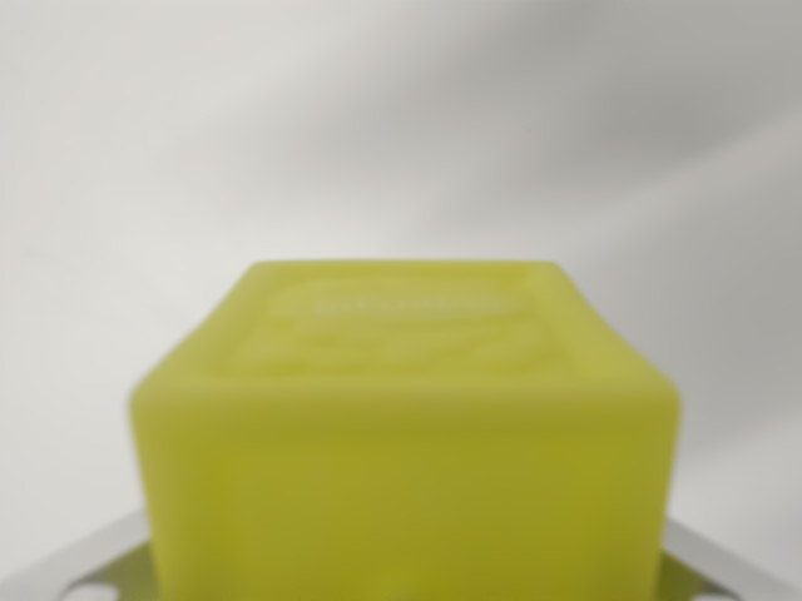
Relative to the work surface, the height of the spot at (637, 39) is zero centimetres.
